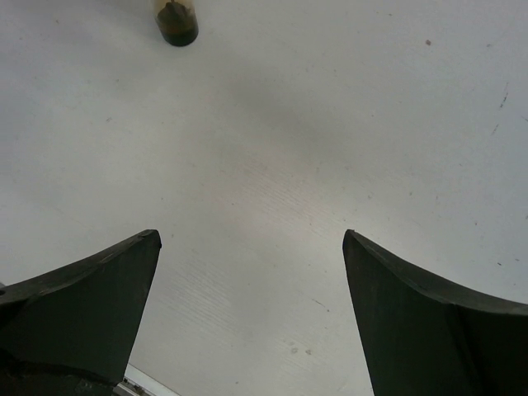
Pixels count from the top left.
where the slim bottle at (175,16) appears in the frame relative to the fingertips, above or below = above
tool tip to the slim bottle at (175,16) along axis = 0.262 metres
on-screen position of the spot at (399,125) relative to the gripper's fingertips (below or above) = above
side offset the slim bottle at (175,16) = left: 0.084 metres
